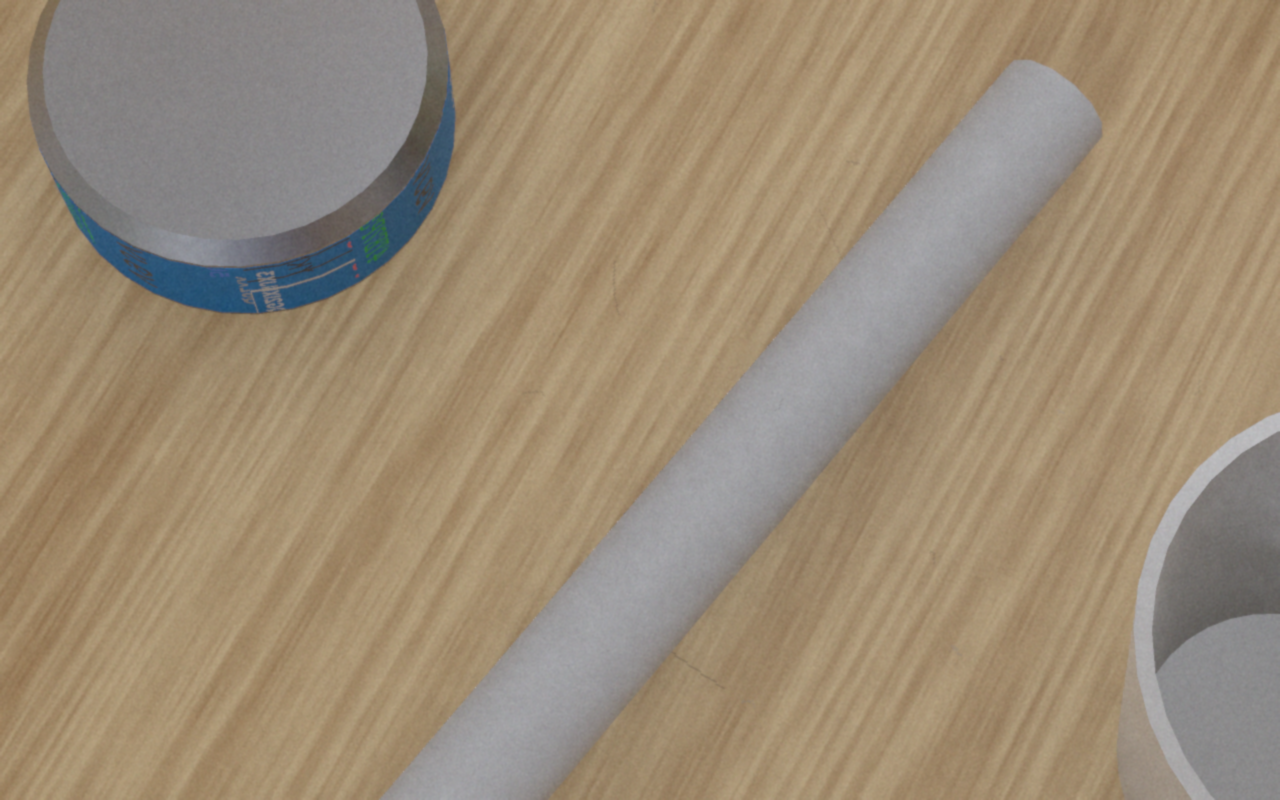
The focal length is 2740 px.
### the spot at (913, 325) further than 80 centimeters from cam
no

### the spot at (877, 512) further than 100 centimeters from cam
no

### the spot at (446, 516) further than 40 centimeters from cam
yes

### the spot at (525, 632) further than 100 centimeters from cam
no

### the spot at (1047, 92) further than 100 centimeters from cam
no

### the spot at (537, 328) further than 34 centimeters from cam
yes

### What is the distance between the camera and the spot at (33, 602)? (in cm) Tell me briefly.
The camera is 55.0 centimeters from the spot at (33, 602).

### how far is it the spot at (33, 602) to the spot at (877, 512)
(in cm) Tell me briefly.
Estimated: 17.1 centimeters.

